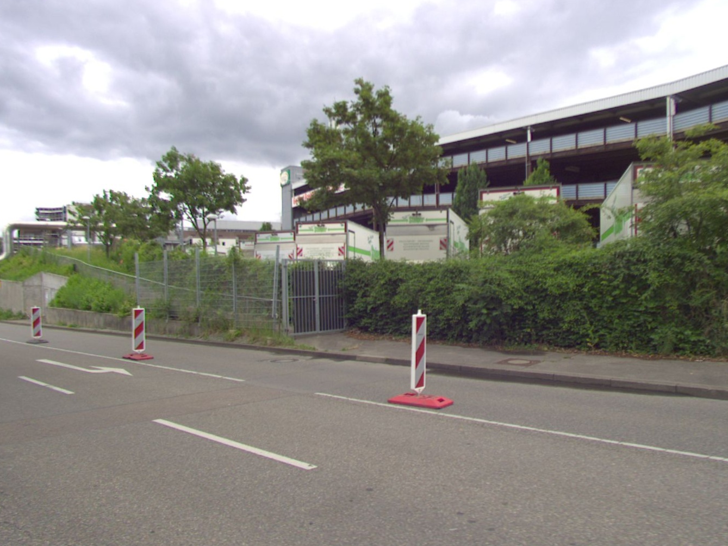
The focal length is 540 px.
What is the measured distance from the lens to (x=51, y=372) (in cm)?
1087

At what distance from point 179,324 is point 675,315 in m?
16.3

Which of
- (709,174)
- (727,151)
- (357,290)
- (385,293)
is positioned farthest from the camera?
(357,290)

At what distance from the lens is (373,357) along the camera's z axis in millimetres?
12559

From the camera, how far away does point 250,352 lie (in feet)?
46.8

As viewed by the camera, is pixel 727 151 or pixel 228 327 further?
pixel 228 327

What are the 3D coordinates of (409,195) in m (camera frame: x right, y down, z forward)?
(1.46, -2.40, 17.44)

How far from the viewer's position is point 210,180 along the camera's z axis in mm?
29223

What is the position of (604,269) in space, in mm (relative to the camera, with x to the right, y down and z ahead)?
(5441, -80, 12075)

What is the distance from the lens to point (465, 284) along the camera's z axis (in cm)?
1361

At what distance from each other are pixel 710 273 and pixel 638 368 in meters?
3.37

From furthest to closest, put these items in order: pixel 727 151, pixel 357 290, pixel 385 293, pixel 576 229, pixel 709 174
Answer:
1. pixel 357 290
2. pixel 385 293
3. pixel 576 229
4. pixel 709 174
5. pixel 727 151

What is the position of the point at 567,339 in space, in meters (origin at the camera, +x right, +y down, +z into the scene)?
(4.77, 1.51, 12.47)

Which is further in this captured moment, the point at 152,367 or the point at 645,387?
the point at 152,367

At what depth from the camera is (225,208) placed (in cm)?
3109

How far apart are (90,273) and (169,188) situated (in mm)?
9333

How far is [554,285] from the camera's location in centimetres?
1236

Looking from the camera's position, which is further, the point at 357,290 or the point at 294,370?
the point at 357,290

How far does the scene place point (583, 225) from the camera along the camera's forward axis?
1389 centimetres

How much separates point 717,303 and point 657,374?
131 inches

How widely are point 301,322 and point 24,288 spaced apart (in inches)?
1299

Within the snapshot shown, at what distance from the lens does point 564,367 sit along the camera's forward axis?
9.75 m

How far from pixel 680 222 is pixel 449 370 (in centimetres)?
605
